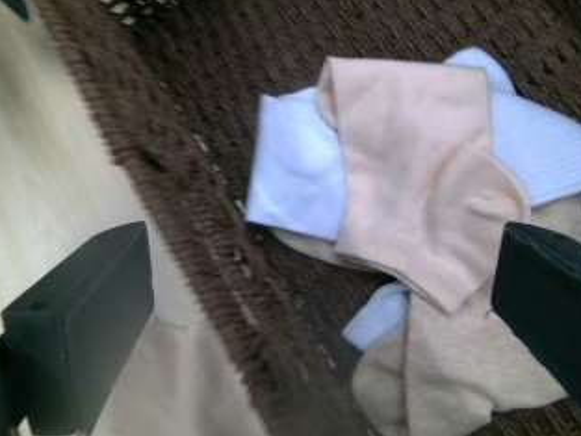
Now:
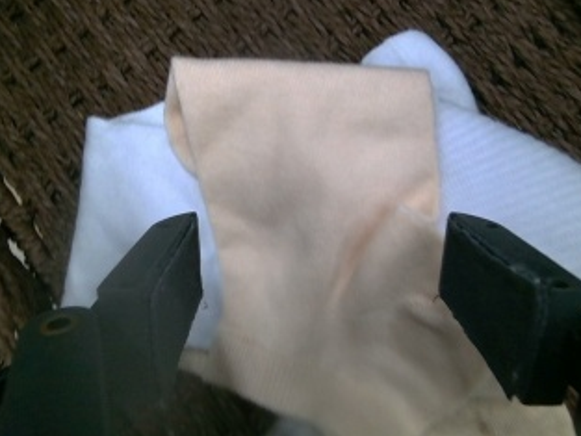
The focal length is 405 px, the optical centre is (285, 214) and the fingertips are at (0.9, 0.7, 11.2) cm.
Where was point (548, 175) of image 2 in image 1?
[560, 129]
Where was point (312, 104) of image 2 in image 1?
[413, 85]
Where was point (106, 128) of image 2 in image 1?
[275, 101]
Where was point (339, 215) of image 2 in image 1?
[428, 149]
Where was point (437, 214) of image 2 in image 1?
[489, 152]
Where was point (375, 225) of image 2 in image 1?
[451, 156]
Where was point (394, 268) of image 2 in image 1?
[462, 180]
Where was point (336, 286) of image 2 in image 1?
[424, 193]
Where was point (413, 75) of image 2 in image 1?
[475, 70]
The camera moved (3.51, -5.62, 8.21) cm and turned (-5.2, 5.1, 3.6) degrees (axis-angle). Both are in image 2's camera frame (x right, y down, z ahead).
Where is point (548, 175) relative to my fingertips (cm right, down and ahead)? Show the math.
Same point in image 1: (560, 129)
Lens distortion: small
Without the rotation = (560, 129) rotated by (5.2, -5.1, -3.6) degrees = (509, 80)
Shift in y = 80 - 175 = -95 px
Pixels from centre = 80 - 214 = -134 px
Depth = (focal length * move down - pixels from centre * move ahead) / shift = (405 * (-5.62) - (-134) * 8.21) / (-95) = (-2276.1 - (-1100.14)) / (-95) = -1175.96 / (-95) = 12.4 cm
Right of the camera = (x - centre x) * depth / focal length = (548 - 285) * 12.4 / 405 = 8.1 cm
Down from the camera = (y - centre y) * depth / focal length = (175 - 214) * 12.4 / 405 = -1.2 cm
From the fingertips = (right, down, depth) - fingertips = (8.1, -1.2, 12.4) - (0.9, 0.7, 11.2) = (7.2, -1.9, 1.2) cm
Is that point where the fingertips would close? no
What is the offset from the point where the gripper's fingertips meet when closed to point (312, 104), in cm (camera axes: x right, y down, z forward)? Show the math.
Same point in image 1: (413, 85)
Lens distortion: small
Without the rotation = (413, 85) rotated by (5.2, -5.1, -3.6) degrees = (368, 40)
Shift in y = 40 - 104 = -64 px
Pixels from centre = 40 - 214 = -174 px
Depth = (focal length * move down - pixels from centre * move ahead) / shift = (405 * (-5.62) - (-174) * 8.21) / (-64) = (-2276.1 - (-1428.54)) / (-64) = -847.56 / (-64) = 13.2 cm
Right of the camera = (x - centre x) * depth / focal length = (312 - 285) * 13.2 / 405 = 0.9 cm
Down from the camera = (y - centre y) * depth / focal length = (104 - 214) * 13.2 / 405 = -3.6 cm
From the fingertips = (right, down, depth) - fingertips = (0.9, -3.6, 13.2) - (0.9, 0.7, 11.2) = (0.0, -4.3, 2.0) cm
Is that point where the fingertips would close? no
